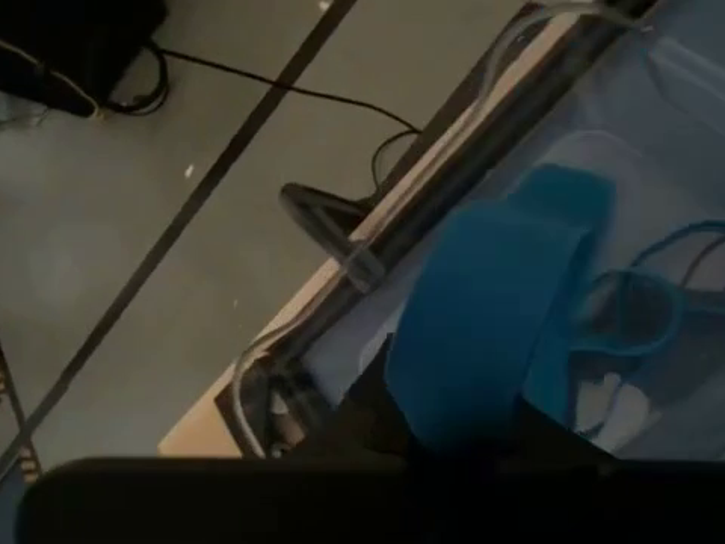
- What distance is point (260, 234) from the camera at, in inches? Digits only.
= 61.5
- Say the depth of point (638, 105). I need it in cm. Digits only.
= 26.5
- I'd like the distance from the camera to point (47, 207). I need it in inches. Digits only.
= 90.4
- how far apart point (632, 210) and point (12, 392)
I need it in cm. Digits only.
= 282.1
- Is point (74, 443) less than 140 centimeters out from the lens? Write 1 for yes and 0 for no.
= 0
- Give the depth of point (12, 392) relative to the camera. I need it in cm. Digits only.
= 234.4
